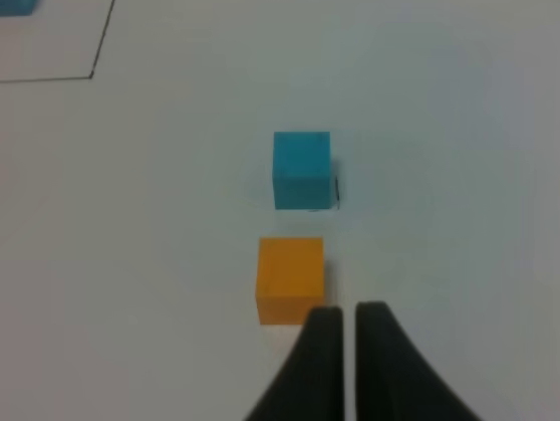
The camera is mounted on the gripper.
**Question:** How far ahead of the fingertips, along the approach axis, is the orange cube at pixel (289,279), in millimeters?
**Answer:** 215 mm

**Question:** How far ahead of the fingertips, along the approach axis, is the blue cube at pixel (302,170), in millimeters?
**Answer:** 288 mm

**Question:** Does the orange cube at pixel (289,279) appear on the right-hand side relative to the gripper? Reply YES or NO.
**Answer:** NO

